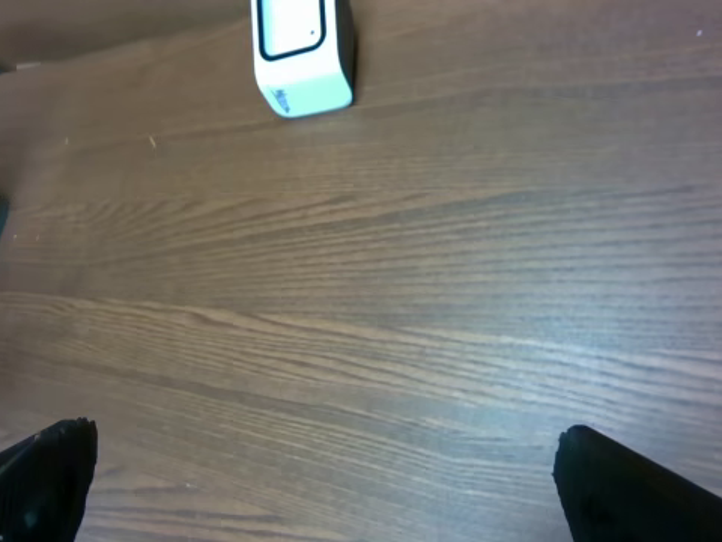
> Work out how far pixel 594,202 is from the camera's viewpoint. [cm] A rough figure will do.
38 cm
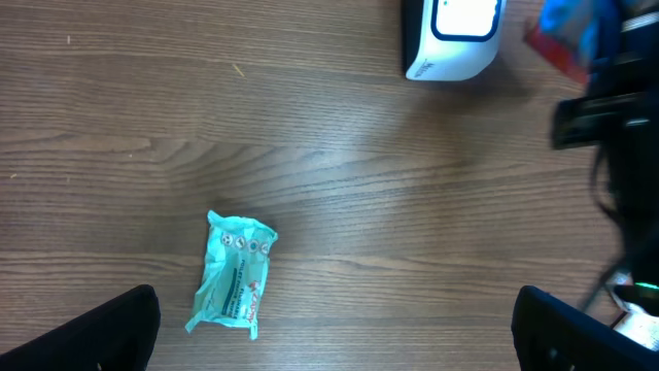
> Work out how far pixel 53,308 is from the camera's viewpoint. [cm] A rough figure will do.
34 cm
